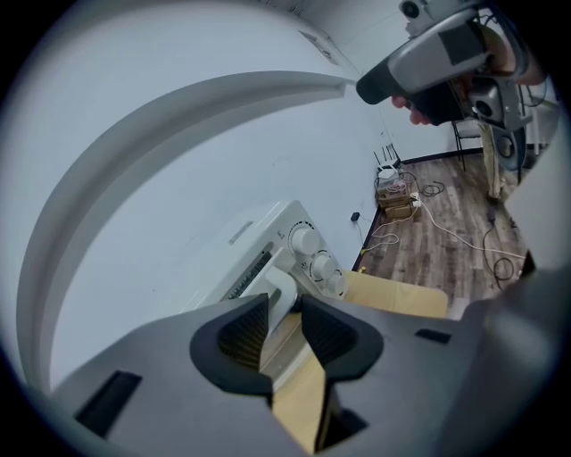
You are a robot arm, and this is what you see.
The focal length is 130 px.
Input: Where in the image do you see any knobs, and how far from the camera (in cm)?
Output: column 309, row 240, 18.4 cm
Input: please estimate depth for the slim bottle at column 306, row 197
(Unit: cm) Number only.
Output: not visible
Input: How far away from the viewer does point column 173, row 168 sit? (Unit: cm) Number only.
Output: 40.3
Input: Point column 387, row 207: how much farther than point column 271, row 158? (Unit: cm) Number only.
Output: 62.7
